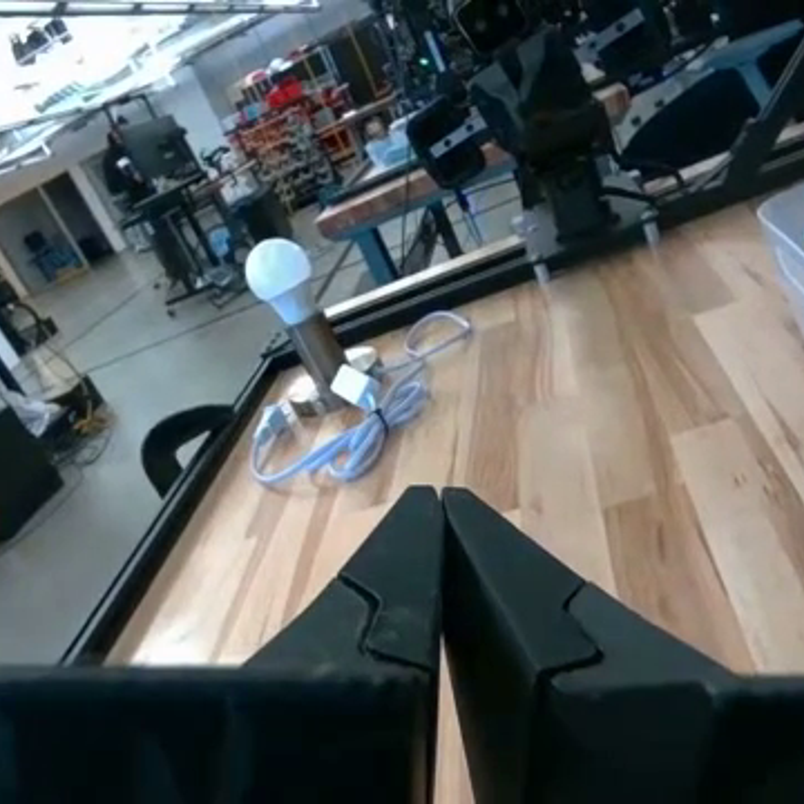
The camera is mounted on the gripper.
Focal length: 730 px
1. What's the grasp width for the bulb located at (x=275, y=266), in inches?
2.2 inches
